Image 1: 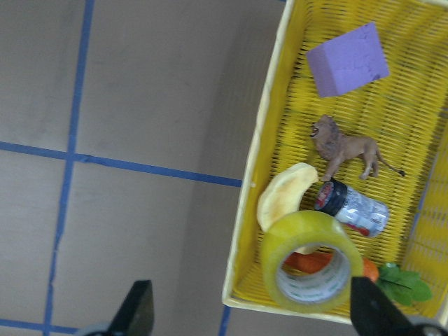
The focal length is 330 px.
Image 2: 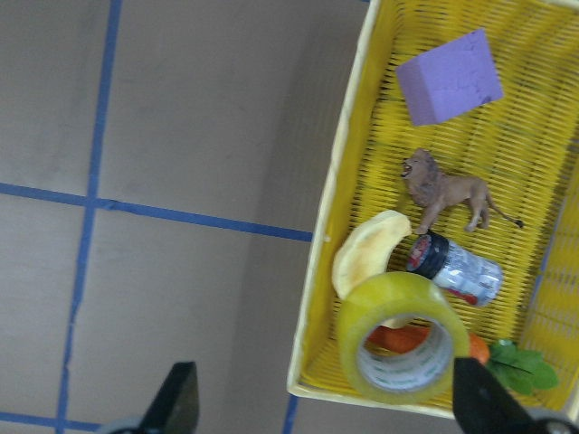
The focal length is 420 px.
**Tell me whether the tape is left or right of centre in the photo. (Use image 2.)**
right

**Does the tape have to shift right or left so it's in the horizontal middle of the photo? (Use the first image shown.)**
left

